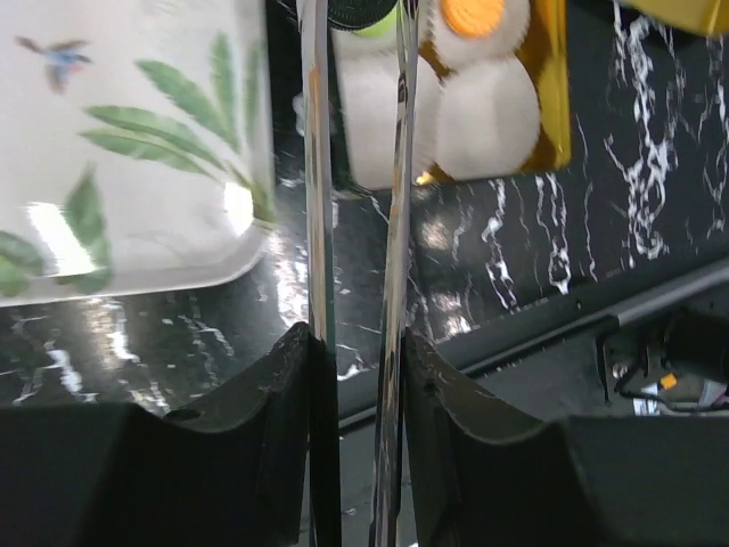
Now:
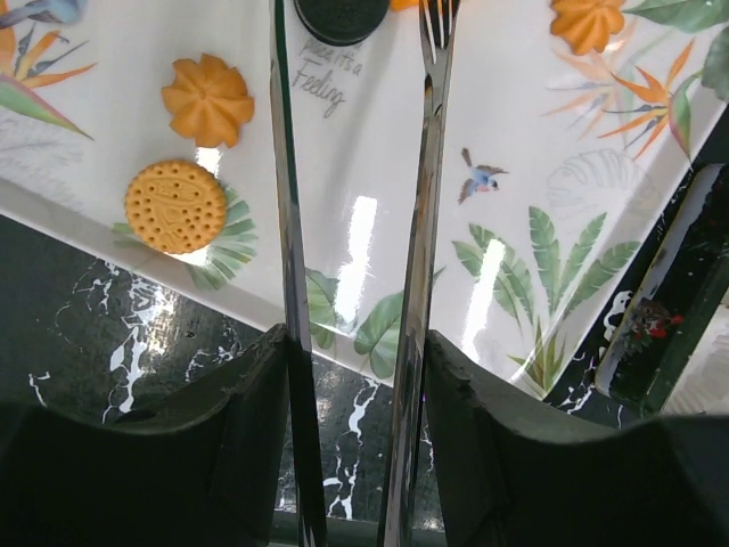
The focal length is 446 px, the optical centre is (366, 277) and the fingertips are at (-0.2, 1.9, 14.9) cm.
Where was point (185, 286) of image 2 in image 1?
out of view
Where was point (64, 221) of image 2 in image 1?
out of view
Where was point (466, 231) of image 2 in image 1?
[86, 117]
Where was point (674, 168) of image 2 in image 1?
out of view
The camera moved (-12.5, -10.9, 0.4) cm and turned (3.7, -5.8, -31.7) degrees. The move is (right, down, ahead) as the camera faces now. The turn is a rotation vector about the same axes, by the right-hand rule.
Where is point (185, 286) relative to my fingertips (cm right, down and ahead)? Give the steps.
Match in image 1: out of view, so can't triangulate
Depth by eye: about 23.0 cm
Right of the camera = (x - centre x) * depth / focal length = (185 - 366) * 23.0 / 446 = -9.3 cm
Down from the camera = (y - centre y) * depth / focal length = (286 - 277) * 23.0 / 446 = 0.5 cm
Offset = (right, down, depth) - fingertips = (-9.3, 0.5, 23.0) - (-0.2, 1.9, 14.9) = (-9.1, -1.4, 8.1) cm
Is that point where the fingertips would close? no
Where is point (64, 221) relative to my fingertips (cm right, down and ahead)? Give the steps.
Match in image 1: out of view, so can't triangulate
Depth by eye: about 21.8 cm
Right of the camera: about -15.0 cm
Down from the camera: about -2.8 cm
Offset = (right, down, depth) - fingertips = (-15.0, -2.8, 21.8) - (-0.2, 1.9, 14.9) = (-14.8, -4.7, 6.9) cm
Is that point where the fingertips would close? no
